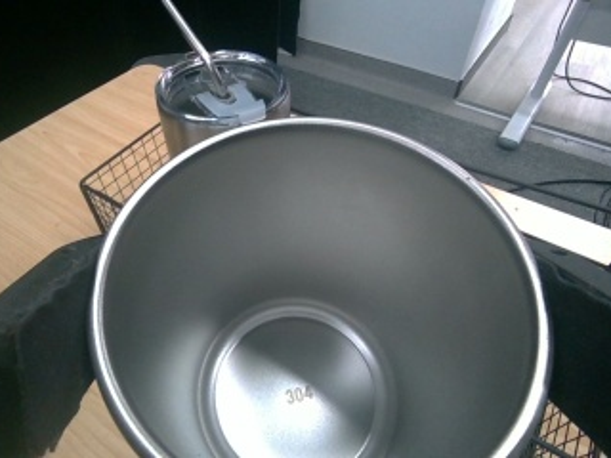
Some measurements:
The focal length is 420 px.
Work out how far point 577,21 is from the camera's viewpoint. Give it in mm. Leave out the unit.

1431

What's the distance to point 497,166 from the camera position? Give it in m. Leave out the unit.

1.467

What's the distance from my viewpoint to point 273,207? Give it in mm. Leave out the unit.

104

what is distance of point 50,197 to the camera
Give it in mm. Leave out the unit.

420

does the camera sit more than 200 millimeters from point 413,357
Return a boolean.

false

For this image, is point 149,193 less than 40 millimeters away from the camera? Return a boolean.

false

